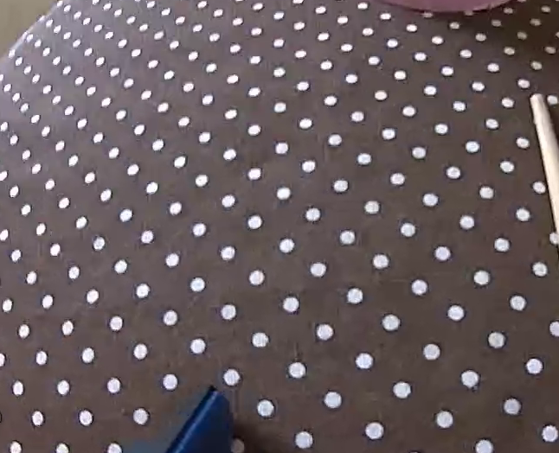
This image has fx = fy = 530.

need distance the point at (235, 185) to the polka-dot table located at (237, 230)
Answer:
1.6 cm
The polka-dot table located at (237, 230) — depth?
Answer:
15.4 cm
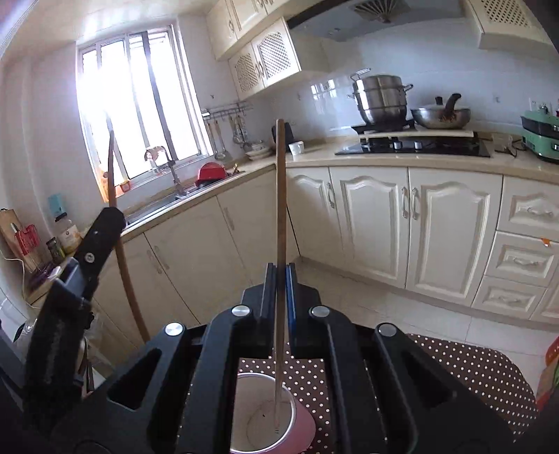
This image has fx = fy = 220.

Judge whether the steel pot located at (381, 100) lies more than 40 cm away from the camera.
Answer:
Yes
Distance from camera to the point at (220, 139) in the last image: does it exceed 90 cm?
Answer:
Yes
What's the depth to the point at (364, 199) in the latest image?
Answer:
93.9 cm
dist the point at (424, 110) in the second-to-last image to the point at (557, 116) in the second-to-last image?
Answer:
4.4 cm
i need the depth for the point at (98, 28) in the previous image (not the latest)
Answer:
22.8 cm
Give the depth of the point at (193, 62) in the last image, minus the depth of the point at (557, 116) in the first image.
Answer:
114.8 cm
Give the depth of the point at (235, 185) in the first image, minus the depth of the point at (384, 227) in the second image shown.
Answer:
-75.0 cm
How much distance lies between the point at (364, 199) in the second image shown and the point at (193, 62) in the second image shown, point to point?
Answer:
162.8 cm
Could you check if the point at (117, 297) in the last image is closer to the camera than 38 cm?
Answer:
No
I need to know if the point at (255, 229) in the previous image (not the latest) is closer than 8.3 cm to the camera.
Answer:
No
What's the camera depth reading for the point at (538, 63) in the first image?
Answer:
16.8 cm
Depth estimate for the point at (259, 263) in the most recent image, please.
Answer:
130.8 cm
